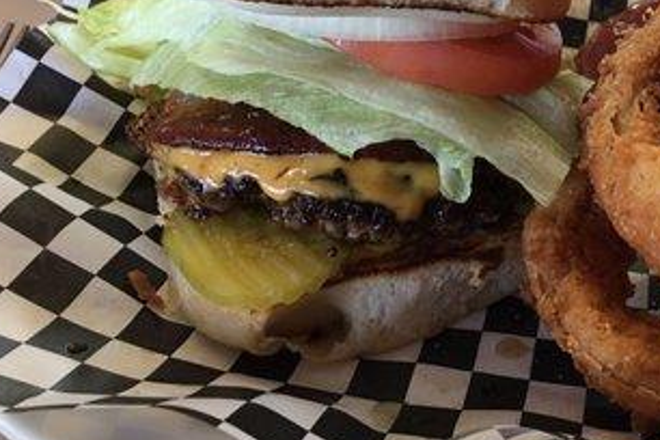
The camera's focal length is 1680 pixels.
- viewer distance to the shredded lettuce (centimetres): 40.7
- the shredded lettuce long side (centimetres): 13.3
